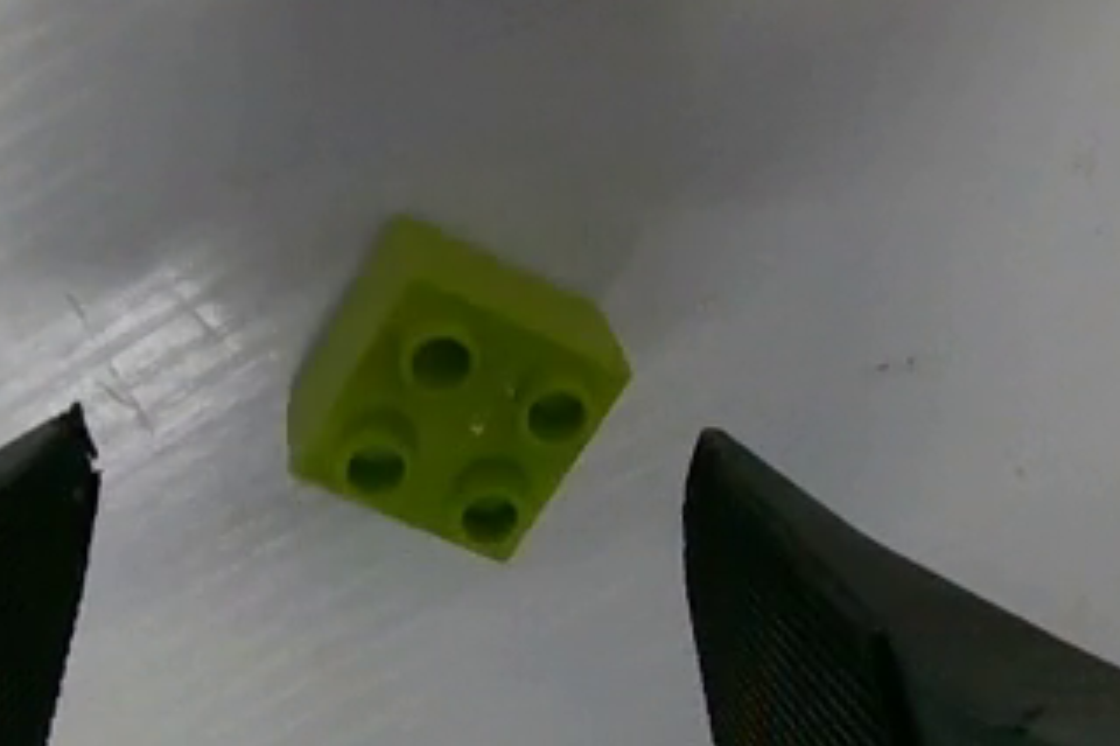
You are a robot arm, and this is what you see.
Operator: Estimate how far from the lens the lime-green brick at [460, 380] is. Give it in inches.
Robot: 6.5 in
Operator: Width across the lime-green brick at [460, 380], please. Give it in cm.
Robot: 3.5 cm
